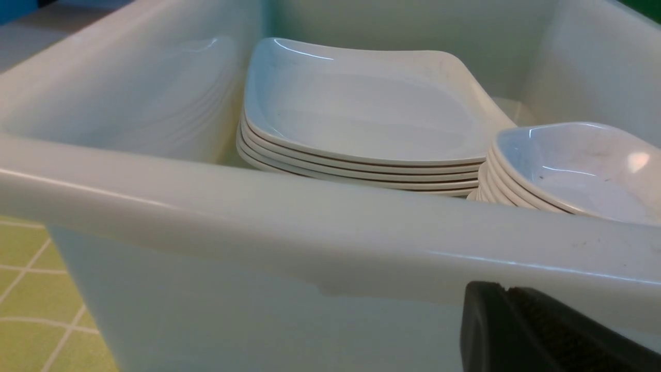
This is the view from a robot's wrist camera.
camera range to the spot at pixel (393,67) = 51 centimeters
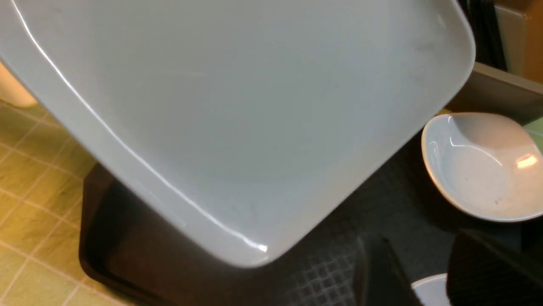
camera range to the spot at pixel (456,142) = 42 centimeters
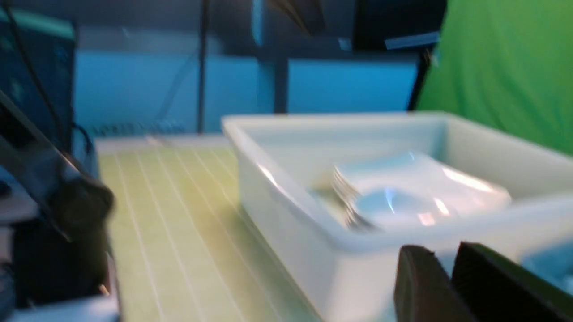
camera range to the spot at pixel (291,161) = 75 centimeters
